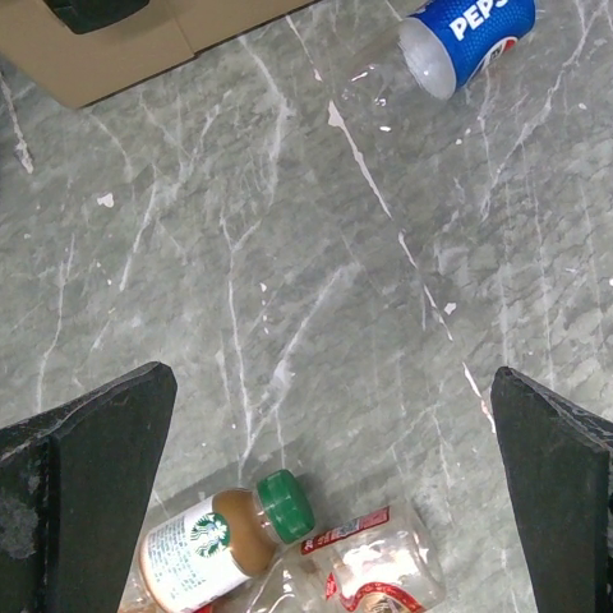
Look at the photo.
If every pixel's y were replaced by height minus y, which side would the bottle at (213, 545) land on, right or left?

left

To get the bottle at (213, 545) out of the picture by the shortest sideways route, do I slide it right or left?

left

